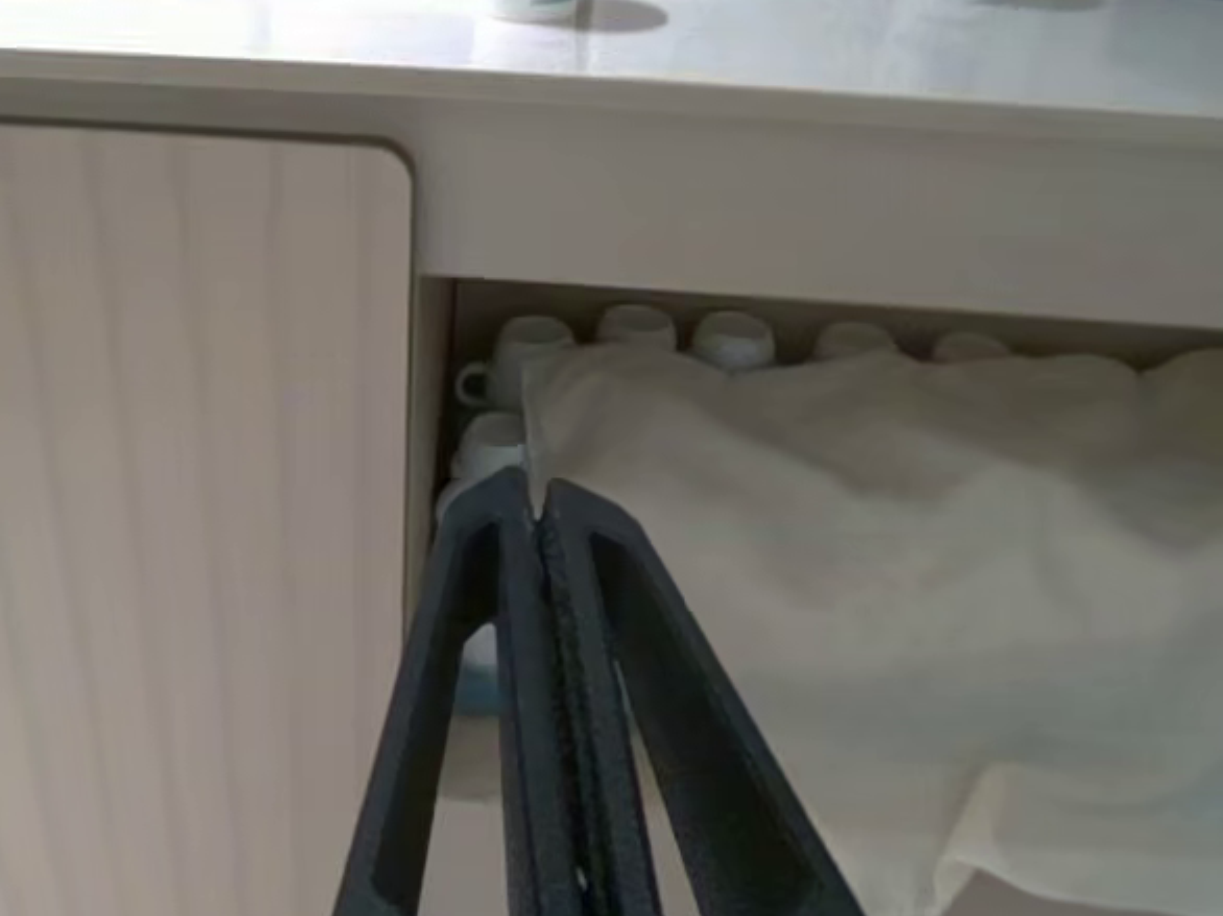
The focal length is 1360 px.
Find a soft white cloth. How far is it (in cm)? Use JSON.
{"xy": [1155, 637], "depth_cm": 88.4}
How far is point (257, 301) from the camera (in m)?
0.695
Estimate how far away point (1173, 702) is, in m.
0.892
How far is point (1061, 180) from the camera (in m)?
0.632
